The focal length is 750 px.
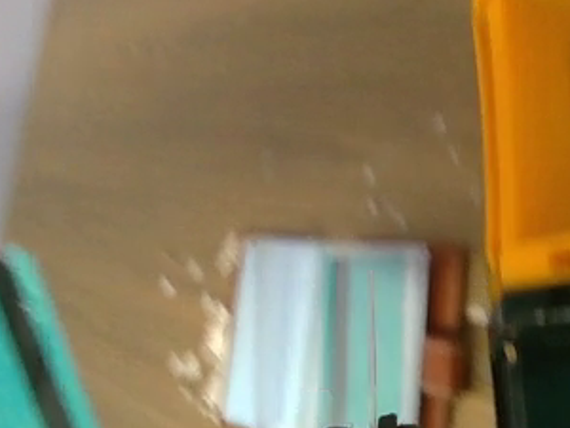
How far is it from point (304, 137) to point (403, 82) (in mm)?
72

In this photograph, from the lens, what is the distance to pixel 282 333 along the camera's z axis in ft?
1.197

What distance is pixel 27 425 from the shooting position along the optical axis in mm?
168

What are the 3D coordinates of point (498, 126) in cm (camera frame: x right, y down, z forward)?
(7.1, -2.9, 24.0)

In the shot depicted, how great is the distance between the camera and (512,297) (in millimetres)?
182

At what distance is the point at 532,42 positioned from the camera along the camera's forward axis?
24.9cm

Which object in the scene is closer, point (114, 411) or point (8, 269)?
point (8, 269)

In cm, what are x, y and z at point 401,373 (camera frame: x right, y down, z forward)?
(4.7, 6.4, 29.4)

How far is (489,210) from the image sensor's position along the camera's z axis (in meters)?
0.248

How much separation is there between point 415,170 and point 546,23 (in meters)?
0.093

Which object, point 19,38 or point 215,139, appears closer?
point 215,139

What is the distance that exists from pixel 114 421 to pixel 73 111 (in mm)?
283

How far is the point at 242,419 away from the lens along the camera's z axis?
381 millimetres

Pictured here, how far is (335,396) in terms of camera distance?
1.071 ft

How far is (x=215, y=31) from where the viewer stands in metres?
0.489

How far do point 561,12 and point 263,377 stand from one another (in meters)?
0.220

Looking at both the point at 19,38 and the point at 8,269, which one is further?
the point at 19,38

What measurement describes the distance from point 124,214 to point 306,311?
0.238 metres

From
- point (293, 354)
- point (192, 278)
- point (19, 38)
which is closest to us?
point (293, 354)

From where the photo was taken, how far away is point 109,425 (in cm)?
51.4

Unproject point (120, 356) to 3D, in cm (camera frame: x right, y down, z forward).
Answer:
(-11.0, 9.6, 51.8)

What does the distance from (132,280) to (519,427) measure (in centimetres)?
35.5

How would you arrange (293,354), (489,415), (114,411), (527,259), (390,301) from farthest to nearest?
(114,411) > (293,354) > (390,301) > (489,415) > (527,259)
